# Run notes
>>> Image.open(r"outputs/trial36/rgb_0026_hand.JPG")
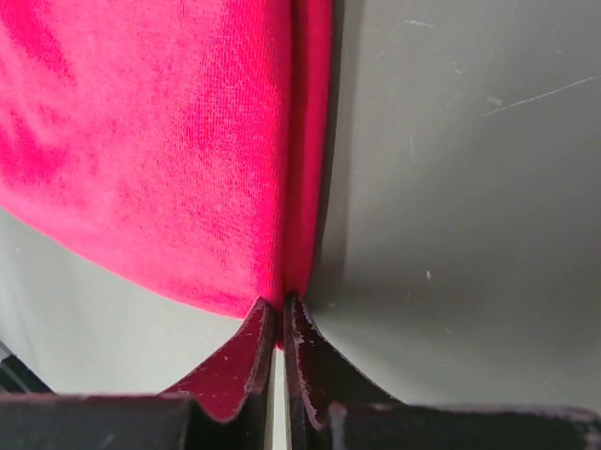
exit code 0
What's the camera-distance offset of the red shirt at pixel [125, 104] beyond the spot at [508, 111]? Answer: about 5.4 cm
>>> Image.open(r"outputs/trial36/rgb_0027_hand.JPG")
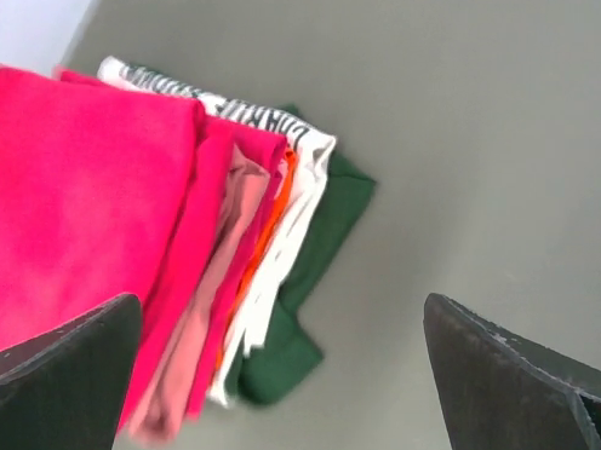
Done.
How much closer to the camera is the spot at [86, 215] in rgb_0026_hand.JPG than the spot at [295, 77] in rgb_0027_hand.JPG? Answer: 23.7 cm
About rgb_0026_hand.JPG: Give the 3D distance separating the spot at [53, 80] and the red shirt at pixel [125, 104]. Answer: about 3.8 cm
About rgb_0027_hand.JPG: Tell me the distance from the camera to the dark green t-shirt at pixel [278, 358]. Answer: about 34.9 cm
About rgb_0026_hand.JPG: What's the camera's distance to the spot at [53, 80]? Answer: about 16.3 cm
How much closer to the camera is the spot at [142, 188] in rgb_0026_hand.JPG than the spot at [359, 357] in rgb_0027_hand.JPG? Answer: 18.4 cm
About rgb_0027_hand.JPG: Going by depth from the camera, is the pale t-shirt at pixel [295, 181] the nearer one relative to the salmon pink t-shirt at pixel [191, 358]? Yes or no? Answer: no
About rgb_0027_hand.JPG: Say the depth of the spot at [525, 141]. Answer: about 33.7 cm
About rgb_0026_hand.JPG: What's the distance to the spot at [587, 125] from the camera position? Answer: about 8.5 cm
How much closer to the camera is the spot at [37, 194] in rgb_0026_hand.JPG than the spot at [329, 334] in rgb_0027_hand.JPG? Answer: 15.6 cm
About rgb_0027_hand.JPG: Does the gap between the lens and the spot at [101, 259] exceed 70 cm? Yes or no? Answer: no
